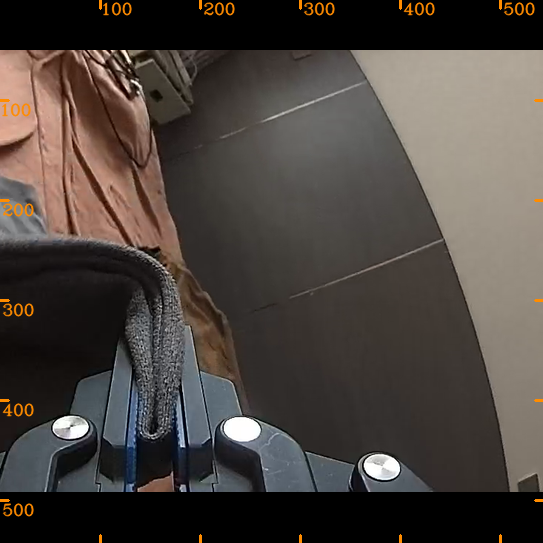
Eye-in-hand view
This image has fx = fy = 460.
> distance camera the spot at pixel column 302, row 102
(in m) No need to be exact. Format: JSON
{"estimate_m": 1.8}
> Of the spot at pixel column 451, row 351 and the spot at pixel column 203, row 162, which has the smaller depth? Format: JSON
{"estimate": "spot at pixel column 451, row 351"}
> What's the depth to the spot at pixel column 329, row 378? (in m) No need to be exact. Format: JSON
{"estimate_m": 1.6}
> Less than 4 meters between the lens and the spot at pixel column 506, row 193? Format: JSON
{"estimate": true}
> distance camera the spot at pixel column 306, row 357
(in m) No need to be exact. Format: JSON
{"estimate_m": 1.6}
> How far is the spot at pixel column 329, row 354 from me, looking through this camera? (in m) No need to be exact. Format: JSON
{"estimate_m": 1.6}
